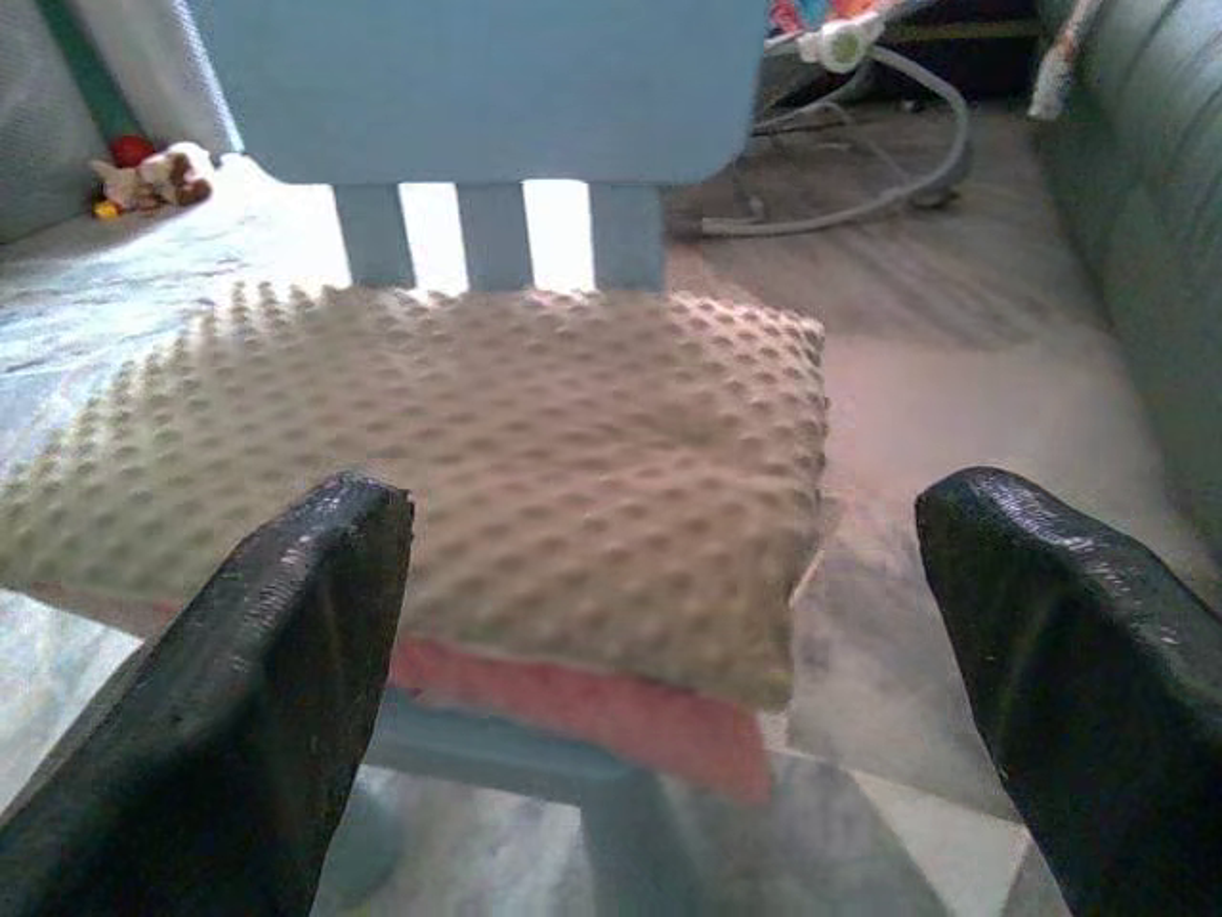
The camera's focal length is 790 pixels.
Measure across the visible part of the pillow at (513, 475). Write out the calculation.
Physical size ≈ 38.9 cm
Edge pixels: (74, 422), (817, 512)
Size in pixels = √((817 - 74)² + (512 - 422)²) = 748 px
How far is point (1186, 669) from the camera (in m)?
0.060
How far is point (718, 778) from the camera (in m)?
0.349
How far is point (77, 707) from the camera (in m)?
0.804
